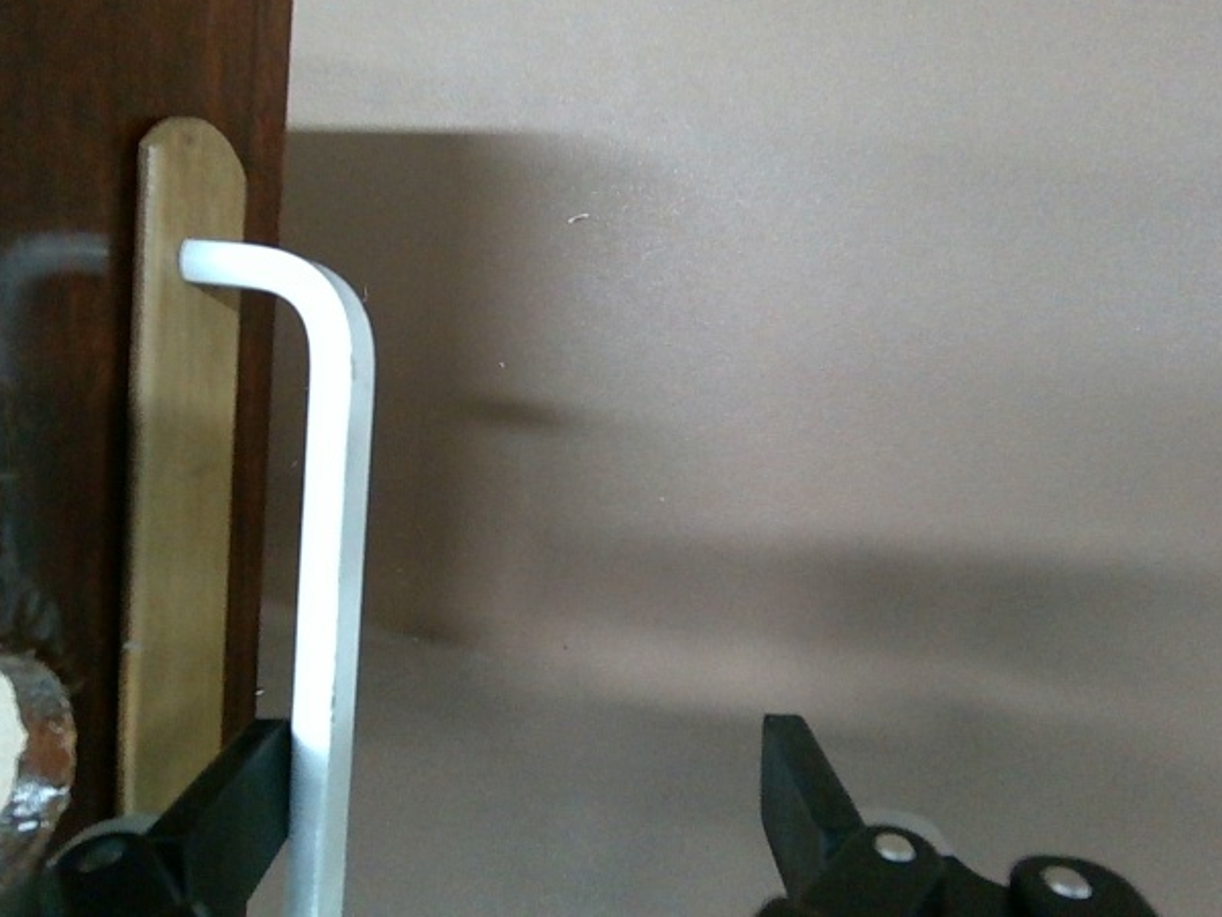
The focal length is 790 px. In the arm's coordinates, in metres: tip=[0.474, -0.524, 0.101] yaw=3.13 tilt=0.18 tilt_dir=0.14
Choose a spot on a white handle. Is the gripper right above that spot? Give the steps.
White handle: at (341, 351)
Spot straight below the gripper: (608, 579)
Offset right in the image ~ -0.024 m
Offset up in the image ~ 0.081 m
Image right, in the arm's axes = (cos(yaw), sin(yaw)) = (cos(3.13), sin(3.13)) = (-1.000, 0.012)
Image up, in the arm's axes = (-sin(yaw), cos(yaw)) = (-0.012, -1.000)
Move = offset right * image right + offset up * image up = -0.024 * (-1.000, 0.012) + 0.081 * (-0.012, -1.000) = (0.023, -0.081) m
Target = tip + move = (0.474, -0.524) + (0.023, -0.081) = (0.497, -0.605) m
Length of the move = sqrt(0.023**2 + (-0.081)**2) = 0.084 m
Lined up (within 0.02 m)? 0.084 >= 0.02, so no
